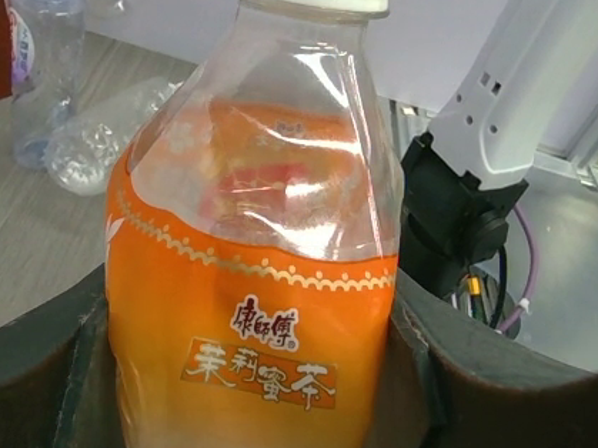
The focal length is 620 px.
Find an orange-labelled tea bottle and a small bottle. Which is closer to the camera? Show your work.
Orange-labelled tea bottle: at (257, 176), depth ≈ 9.9 cm
Small bottle: at (47, 3), depth ≈ 44.2 cm
Comparison: 9.9 < 44.2
Closer to the camera: orange-labelled tea bottle
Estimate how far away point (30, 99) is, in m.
0.487
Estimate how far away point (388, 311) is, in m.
0.100
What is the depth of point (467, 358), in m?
0.077
